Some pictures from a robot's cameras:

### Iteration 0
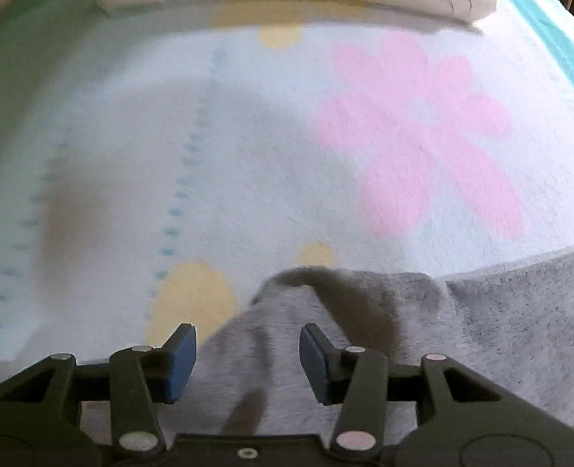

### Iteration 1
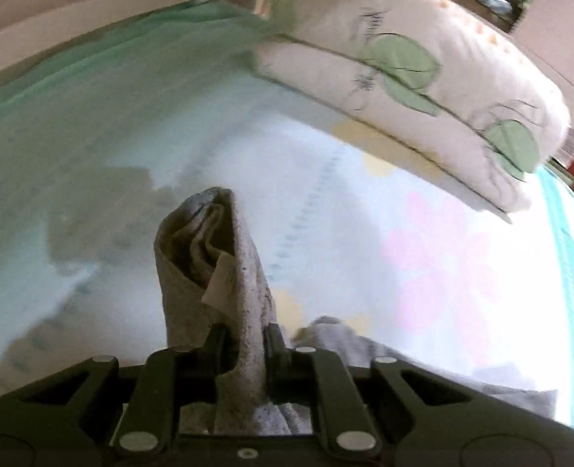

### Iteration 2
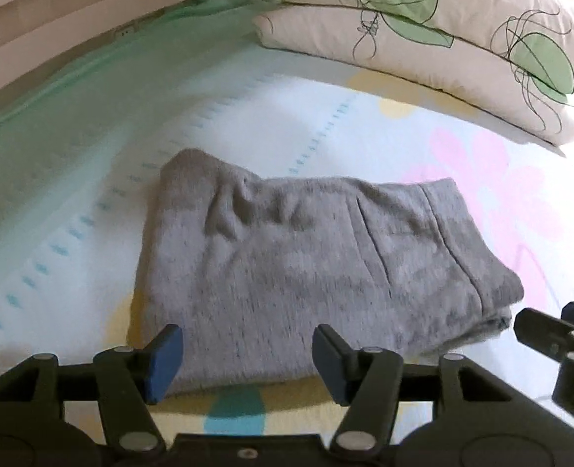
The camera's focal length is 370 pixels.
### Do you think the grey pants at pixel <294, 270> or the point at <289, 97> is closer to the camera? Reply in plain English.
the grey pants at pixel <294, 270>

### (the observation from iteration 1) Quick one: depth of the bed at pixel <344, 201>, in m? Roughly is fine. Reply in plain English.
That's 0.58 m.

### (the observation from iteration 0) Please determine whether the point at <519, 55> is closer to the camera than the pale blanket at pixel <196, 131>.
No.

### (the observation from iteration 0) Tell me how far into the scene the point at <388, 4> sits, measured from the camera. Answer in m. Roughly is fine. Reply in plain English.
Estimated at 0.44 m.

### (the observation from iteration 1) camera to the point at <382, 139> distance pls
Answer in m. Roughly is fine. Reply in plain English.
It's roughly 0.68 m from the lens.

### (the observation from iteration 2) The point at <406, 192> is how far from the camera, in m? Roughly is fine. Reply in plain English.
The camera is 0.34 m from the point at <406, 192>.

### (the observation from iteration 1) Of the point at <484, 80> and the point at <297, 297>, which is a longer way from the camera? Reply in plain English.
Looks like the point at <484, 80>.

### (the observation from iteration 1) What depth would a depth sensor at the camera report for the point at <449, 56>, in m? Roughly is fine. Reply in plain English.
0.54 m or so.

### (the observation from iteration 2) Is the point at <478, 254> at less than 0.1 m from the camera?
No.

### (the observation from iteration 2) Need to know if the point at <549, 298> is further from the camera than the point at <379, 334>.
Yes.

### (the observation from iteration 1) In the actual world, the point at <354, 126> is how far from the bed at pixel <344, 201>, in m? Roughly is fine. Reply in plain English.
About 0.19 m apart.

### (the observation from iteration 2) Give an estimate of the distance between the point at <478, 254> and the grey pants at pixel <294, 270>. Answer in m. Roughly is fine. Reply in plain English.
They're about 0.17 m apart.

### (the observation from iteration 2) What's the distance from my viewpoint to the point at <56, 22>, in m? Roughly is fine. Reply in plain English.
Estimated at 0.47 m.

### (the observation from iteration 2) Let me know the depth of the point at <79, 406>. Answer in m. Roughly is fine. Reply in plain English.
Somewhere near 0.18 m.

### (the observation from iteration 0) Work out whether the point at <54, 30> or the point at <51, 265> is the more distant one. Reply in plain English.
The point at <54, 30> lies farther out.

